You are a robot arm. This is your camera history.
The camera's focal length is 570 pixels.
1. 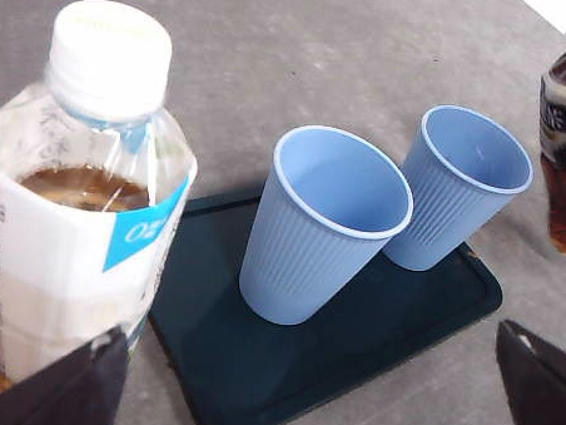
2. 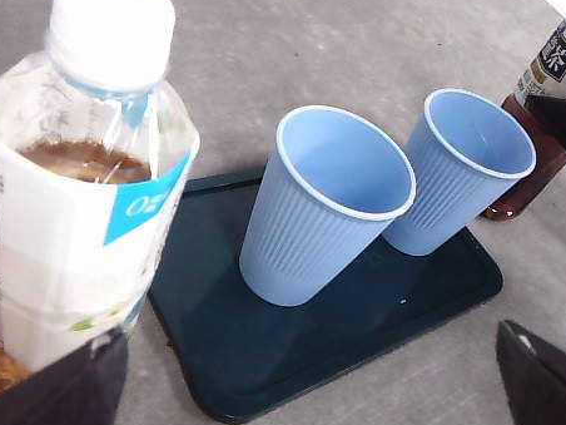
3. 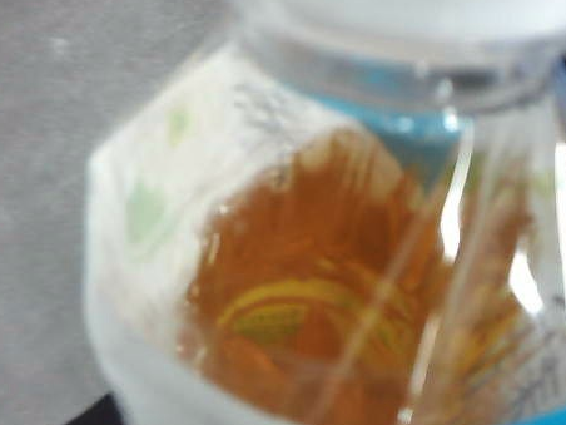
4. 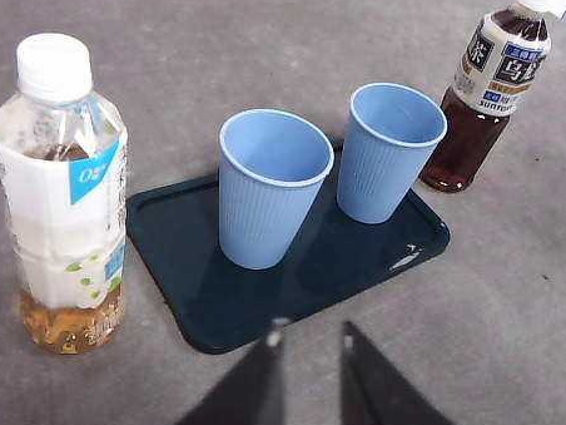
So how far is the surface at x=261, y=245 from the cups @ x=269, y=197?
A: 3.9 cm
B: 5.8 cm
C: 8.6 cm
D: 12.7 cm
B
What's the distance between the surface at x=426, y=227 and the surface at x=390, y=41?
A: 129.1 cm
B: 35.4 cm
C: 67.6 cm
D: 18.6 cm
B
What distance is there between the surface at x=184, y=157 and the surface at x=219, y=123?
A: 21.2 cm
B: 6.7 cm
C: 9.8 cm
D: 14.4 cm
B
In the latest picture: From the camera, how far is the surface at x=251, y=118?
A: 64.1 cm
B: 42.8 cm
B
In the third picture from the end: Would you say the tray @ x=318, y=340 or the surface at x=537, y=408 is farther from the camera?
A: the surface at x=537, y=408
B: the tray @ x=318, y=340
B
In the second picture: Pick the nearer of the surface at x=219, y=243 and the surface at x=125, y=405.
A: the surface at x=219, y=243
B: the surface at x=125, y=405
B
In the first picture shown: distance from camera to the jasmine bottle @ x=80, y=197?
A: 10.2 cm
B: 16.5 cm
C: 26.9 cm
B
